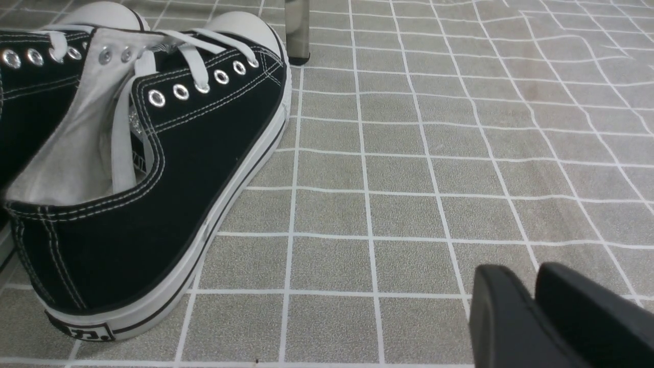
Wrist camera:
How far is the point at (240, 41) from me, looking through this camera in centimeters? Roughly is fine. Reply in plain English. The depth is 31 cm.
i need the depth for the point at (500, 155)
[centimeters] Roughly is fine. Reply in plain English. Around 35 cm.
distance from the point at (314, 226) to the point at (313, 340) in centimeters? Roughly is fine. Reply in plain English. Roughly 8 cm.
